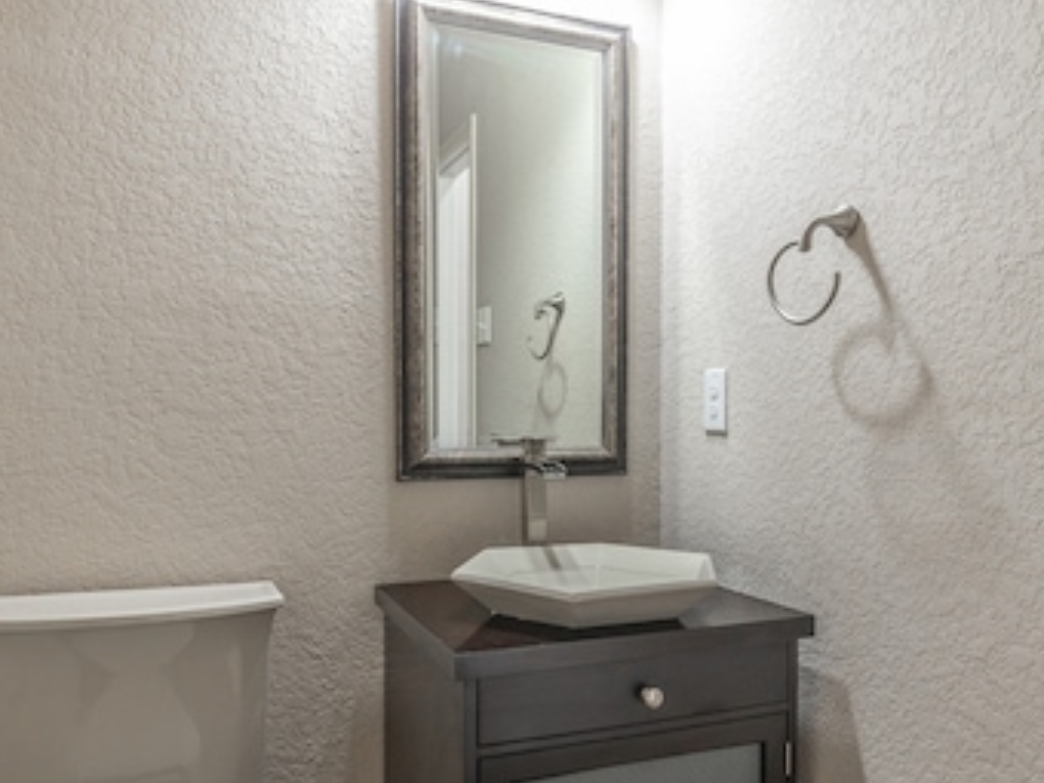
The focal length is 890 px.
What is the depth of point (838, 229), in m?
1.451
